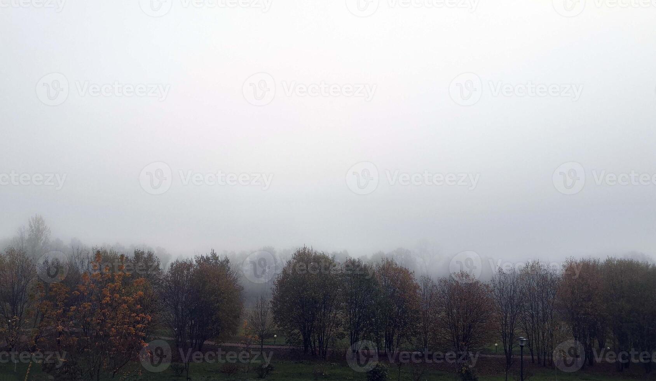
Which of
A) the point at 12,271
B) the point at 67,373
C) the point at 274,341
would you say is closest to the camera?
the point at 67,373

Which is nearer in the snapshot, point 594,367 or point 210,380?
point 210,380

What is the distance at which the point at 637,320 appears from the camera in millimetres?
39062

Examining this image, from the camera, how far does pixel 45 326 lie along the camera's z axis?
30625 mm

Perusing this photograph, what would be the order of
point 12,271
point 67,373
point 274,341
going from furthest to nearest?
point 274,341, point 12,271, point 67,373

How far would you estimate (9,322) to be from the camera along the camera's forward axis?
3378cm

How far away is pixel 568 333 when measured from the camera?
4234 cm

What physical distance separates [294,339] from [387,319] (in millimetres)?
10026

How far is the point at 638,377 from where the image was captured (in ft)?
121

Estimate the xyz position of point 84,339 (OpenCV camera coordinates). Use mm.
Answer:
(-14821, 9111, 24953)

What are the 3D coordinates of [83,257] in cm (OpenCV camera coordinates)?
(-2650, 732, 4441)

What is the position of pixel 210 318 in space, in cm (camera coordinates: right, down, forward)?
(-1232, 1341, 4288)

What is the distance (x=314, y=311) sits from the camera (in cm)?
4344

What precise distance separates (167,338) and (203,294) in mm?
8813

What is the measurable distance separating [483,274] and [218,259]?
46.3 metres

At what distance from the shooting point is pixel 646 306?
39219 mm

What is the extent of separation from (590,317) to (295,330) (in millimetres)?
30138

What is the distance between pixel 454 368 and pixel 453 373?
4.40 ft

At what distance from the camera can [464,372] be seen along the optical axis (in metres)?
33.4

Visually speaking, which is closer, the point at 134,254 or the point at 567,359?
the point at 567,359

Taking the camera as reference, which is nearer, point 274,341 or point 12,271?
point 12,271

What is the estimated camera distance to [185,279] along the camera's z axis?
4344 cm

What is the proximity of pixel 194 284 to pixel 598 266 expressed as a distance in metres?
44.2
